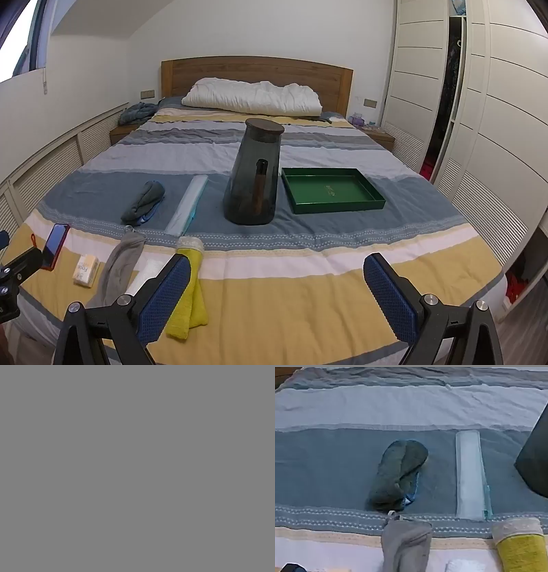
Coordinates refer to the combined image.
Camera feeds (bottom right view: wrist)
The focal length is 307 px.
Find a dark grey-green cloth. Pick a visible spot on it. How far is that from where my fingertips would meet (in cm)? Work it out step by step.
Where the fingertips would meet: pixel (435, 558), depth ~ 13.1 cm
Dark grey-green cloth: pixel (397, 467), depth ~ 47.3 cm
Ahead = object depth - fingertip depth = 47.3 - 13.1 = 34.2 cm
Right of the fingertips ~ -5.9 cm
Down from the fingertips ~ -5.2 cm
Straight-line distance = sqrt(ahead**2 + right**2 + down**2) = sqrt(34.2**2 + (-5.9)**2 + (-5.2)**2) = 35.1 cm
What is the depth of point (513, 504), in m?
0.473
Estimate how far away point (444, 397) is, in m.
0.820
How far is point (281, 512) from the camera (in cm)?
43.8
